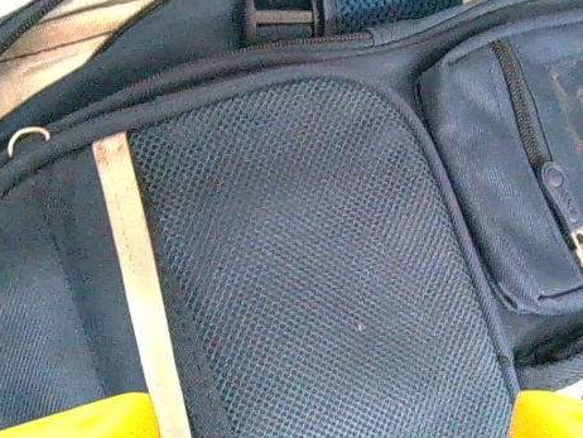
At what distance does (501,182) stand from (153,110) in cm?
12.7

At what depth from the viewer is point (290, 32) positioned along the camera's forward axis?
0.185 meters

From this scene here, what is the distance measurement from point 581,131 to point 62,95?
0.676 ft

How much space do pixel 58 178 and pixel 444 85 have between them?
133 mm

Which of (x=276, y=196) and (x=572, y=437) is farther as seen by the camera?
(x=276, y=196)

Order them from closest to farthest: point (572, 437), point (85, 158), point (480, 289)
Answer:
point (572, 437) < point (85, 158) < point (480, 289)

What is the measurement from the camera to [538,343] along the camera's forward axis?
0.200 meters

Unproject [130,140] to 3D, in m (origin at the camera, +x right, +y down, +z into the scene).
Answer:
(-0.046, -0.023, 0.147)

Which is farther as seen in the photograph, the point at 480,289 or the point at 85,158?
the point at 480,289

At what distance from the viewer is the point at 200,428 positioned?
0.149 m

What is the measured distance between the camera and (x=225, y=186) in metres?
0.154

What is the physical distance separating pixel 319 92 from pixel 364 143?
0.90 inches

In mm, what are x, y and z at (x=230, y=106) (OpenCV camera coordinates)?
(-19, -35, 156)

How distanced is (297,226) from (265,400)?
0.055 meters

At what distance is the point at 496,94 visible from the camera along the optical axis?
7.40 inches

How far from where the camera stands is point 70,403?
6.10 inches

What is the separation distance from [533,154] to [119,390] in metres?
0.174

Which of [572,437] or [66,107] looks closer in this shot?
[572,437]

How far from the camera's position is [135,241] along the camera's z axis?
0.481 ft

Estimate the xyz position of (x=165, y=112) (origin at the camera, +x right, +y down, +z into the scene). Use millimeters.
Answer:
(-37, -31, 151)

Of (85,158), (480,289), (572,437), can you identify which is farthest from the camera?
(480,289)

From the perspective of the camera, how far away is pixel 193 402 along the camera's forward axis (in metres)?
0.148

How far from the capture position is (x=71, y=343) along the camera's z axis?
0.511 feet
